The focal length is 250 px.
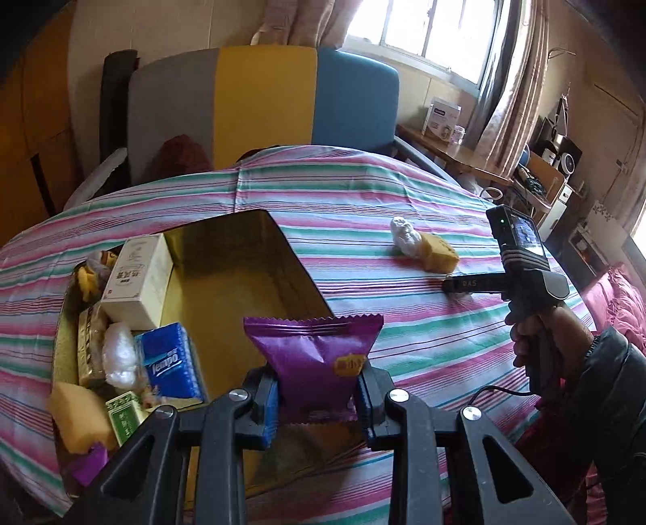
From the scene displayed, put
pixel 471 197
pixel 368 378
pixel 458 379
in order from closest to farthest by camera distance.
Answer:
pixel 368 378
pixel 458 379
pixel 471 197

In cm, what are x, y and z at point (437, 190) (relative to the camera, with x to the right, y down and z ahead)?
(30.3, -23.2, 54.9)

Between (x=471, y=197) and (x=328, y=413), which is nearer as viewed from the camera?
(x=328, y=413)

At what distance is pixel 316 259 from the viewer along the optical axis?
327mm

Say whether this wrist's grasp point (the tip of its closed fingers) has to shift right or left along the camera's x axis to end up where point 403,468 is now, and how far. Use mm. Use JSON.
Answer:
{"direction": "right", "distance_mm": 21}

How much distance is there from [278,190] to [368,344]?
405 mm

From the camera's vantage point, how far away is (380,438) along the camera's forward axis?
61 millimetres

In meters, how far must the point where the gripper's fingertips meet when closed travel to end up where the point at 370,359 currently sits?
0.129

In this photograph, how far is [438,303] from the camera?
1.025 ft

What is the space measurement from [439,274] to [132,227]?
0.506m

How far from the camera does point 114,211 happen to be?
347 millimetres

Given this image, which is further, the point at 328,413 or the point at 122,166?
the point at 122,166

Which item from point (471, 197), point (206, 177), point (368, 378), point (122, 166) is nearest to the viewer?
point (368, 378)

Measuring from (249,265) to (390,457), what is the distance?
10.36 inches

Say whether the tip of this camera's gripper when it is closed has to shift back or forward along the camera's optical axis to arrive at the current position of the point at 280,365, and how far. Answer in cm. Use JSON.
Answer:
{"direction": "back", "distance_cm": 4.2}

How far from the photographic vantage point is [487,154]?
118.7cm

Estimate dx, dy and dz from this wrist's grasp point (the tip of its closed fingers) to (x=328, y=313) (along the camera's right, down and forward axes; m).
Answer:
(0.010, -0.009, 0.075)

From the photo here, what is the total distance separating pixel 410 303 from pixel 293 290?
15.0cm

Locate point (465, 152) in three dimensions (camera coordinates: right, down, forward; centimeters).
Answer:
(82.6, -72.5, 107.0)

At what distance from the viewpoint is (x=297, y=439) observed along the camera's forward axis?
0.588ft

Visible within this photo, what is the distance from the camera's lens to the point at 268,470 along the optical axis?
0.157 metres

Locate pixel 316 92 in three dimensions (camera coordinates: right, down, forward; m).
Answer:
(-0.003, -0.714, 0.735)

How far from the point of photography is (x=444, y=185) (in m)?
0.573

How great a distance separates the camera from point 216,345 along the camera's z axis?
227mm

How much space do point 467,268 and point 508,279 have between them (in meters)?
0.185

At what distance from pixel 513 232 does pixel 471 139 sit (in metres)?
1.622

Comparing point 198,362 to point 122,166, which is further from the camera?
point 122,166
